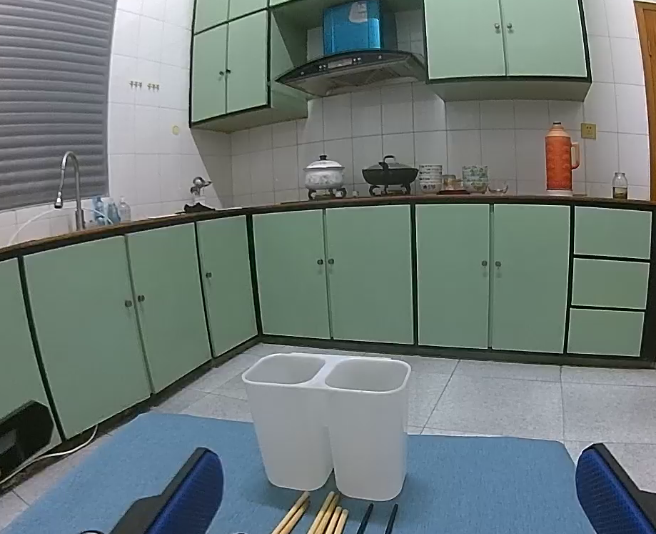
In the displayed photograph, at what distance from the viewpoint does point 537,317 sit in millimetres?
1851

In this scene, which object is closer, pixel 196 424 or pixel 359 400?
pixel 359 400

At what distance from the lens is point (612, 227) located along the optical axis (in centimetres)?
162.9

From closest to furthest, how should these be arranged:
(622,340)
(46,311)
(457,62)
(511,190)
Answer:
(46,311)
(622,340)
(457,62)
(511,190)

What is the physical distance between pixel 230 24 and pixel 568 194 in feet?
7.320

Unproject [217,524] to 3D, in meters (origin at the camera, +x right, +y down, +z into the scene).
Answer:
(-0.112, 0.232, 0.350)

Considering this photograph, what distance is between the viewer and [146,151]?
95.26 inches

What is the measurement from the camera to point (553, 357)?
6.057ft

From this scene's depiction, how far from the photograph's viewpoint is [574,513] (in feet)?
0.990

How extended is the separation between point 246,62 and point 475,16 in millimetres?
1344

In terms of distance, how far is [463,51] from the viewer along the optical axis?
1.897 meters

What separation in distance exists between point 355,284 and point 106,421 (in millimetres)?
1377

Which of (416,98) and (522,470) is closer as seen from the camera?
(522,470)

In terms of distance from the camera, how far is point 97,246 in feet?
5.083

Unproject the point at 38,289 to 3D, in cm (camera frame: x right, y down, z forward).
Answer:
(-103.9, 4.0, 131.8)

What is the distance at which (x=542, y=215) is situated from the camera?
177.0cm

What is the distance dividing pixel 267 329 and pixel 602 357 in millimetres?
1833

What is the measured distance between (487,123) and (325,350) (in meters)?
1.584

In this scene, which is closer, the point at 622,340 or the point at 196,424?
the point at 196,424

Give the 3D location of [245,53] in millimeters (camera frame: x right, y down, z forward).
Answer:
(-541, -1312, 2448)

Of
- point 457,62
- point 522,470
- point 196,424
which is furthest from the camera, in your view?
point 457,62

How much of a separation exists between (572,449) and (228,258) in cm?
186.0

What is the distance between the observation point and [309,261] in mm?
2351
